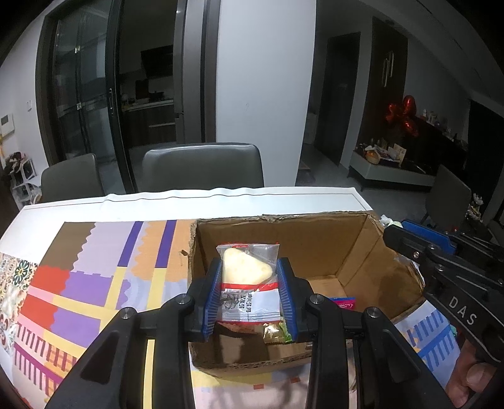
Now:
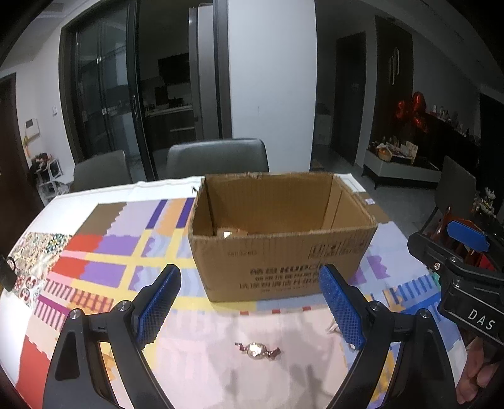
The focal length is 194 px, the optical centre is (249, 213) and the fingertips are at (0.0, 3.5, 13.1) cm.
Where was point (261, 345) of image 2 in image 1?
out of view
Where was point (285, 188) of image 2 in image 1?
[306, 229]
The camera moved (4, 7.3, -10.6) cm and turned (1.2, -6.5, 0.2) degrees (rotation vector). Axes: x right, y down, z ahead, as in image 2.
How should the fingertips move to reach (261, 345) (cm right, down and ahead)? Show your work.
In image 1: out of view, so can't triangulate
Depth by eye ≈ 21.9 cm
Right of the camera ≈ 1.7 cm
Down from the camera ≈ 17.8 cm
Offset = (right, down, depth) − fingertips = (1.7, 17.8, 21.9) − (0.0, 3.5, 13.1) = (1.7, 14.3, 8.8) cm
Between the fingers? no
